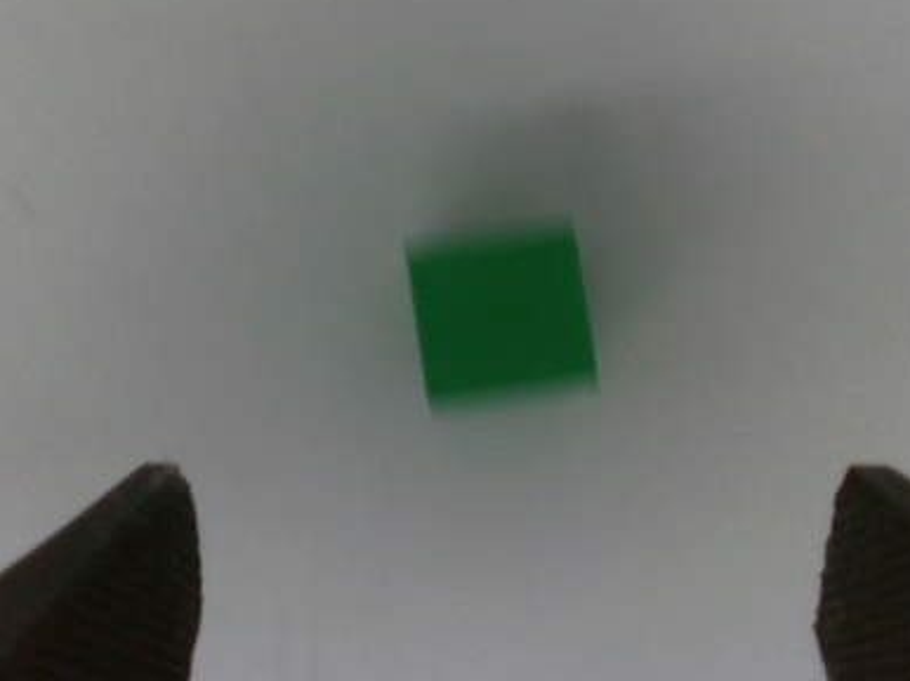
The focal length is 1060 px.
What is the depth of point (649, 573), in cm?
33.8
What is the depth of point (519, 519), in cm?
34.0
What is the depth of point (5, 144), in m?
0.354
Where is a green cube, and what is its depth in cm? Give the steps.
Position in the image: (500, 316)
Edges: (414, 328), (584, 301)
Size in pixels = √((584 - 414)² + (328 - 301)²) = 172 px
Actual size ≈ 4.8 cm
Distance from the camera = focal length · actual size / size in pixels = 1060 · 4.8 / 172 = 29.6 cm
